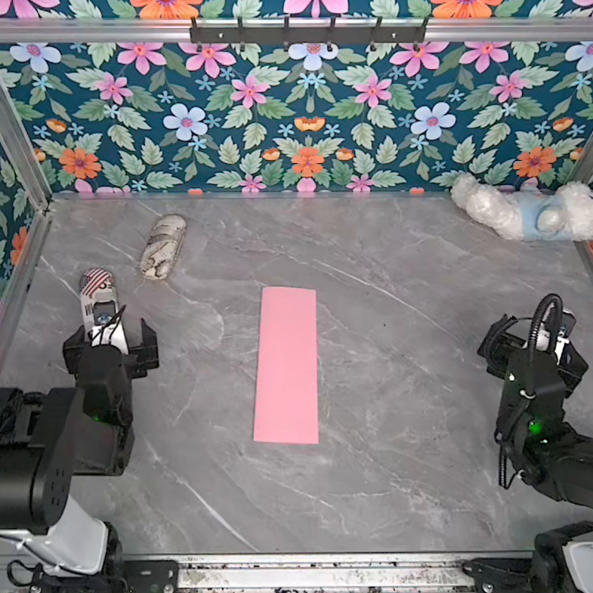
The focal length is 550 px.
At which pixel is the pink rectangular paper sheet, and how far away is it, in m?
(286, 405), 0.921 m
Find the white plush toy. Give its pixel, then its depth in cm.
(569, 211), 107.3 cm
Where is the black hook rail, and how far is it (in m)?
(287, 35), 0.948 m
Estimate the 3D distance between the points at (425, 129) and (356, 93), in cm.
17.4
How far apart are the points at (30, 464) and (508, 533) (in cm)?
67.7
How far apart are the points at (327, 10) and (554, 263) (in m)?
0.662
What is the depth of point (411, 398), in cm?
93.5
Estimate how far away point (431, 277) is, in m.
1.093
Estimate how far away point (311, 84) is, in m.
1.053
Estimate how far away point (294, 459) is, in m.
0.868
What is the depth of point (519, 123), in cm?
112.3
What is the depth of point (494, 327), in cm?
79.7
